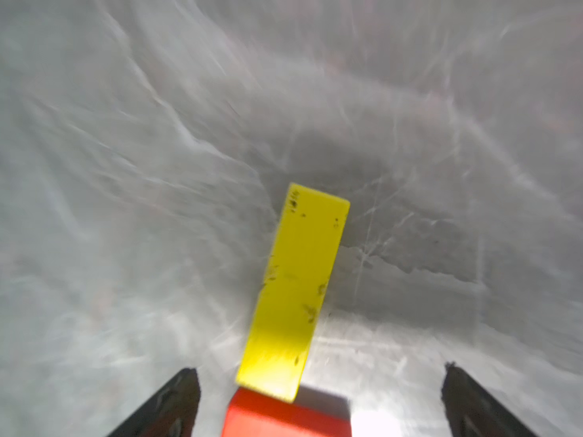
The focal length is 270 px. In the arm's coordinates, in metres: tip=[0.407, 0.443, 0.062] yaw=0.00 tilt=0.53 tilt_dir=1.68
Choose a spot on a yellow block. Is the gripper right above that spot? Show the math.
Yellow block: pixel (298, 288)
Spot straight below the gripper: (315, 344)
Gap right in the picture ≈ -0.008 m
Gap up in the picture ≈ 0.029 m
Picture right, in the arm's axes = (cos(yaw), sin(yaw)) = (cos(0.00), sin(0.00)) = (1.000, 0.000)
Picture up, in the arm's axes = (-sin(yaw), cos(yaw)) = (0.000, 1.000)
Move = gap right · picture right + gap up · picture up = -0.008 · (1.000, 0.000) + 0.029 · (0.000, 1.000) = (-0.008, 0.029) m
New position = tip + move = (0.407, 0.443) + (-0.008, 0.029) = (0.399, 0.472) m
Distance to move = √((-0.008)² + 0.029²) = 0.030 m
Lined up (within 0.02 m)? 0.030 ≥ 0.02, so no
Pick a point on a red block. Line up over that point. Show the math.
Red block: pixel (282, 436)
Spot straight below the gripper: (315, 344)
Gap right in the picture ≈ -0.014 m
Gap up in the picture ≈ -0.034 m
Picture right, in the arm's axes = (cos(yaw), sin(yaw)) = (cos(0.00), sin(0.00)) = (1.000, 0.000)
Picture up, in the arm's axes = (-sin(yaw), cos(yaw)) = (0.000, 1.000)
Move = gap right · picture right + gap up · picture up = -0.014 · (1.000, 0.000) + (-0.034) · (0.000, 1.000) = (-0.014, -0.034) m
New position = tip + move = (0.407, 0.443) + (-0.014, -0.034) = (0.393, 0.409) m
Distance to move = √((-0.014)² + (-0.034)²) = 0.037 m
Lined up to begin with (within 0.02 m)? 0.037 ≥ 0.02, so no
